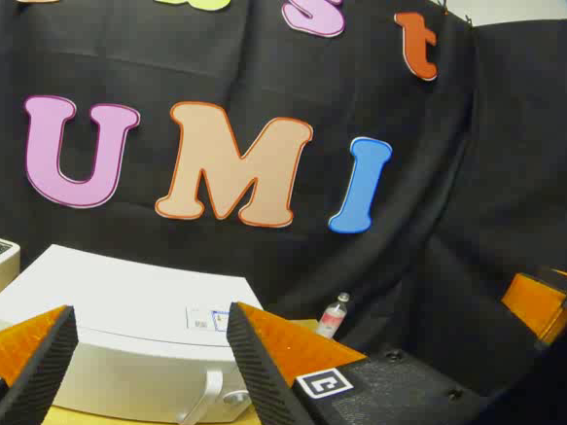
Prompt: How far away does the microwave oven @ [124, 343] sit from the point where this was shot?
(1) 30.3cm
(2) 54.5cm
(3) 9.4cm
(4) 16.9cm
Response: 1

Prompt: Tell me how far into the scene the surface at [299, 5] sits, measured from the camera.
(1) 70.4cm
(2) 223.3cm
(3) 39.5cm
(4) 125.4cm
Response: 1

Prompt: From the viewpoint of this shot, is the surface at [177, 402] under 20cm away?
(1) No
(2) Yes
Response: 1

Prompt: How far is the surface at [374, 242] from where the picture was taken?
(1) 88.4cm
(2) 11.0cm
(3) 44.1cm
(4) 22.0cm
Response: 1

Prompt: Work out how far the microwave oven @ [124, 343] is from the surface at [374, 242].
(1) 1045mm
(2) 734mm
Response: 2

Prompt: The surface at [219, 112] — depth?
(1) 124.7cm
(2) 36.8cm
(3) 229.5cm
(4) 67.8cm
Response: 4

